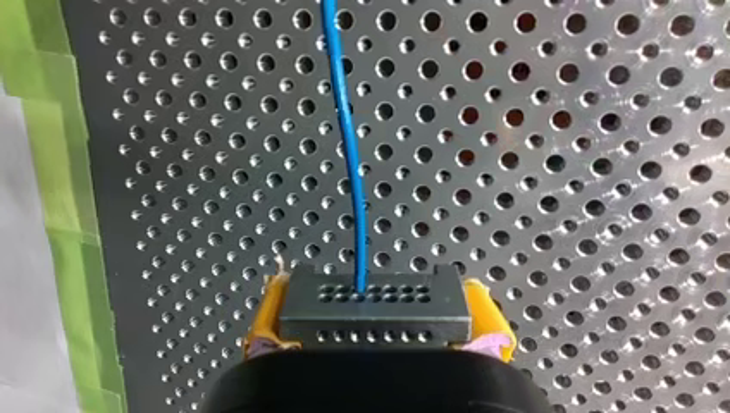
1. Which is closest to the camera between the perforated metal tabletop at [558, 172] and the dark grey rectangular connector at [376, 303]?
The dark grey rectangular connector
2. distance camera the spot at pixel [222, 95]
11 inches
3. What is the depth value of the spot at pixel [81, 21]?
11 inches
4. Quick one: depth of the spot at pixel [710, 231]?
9 inches
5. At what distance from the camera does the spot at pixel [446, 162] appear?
10 inches
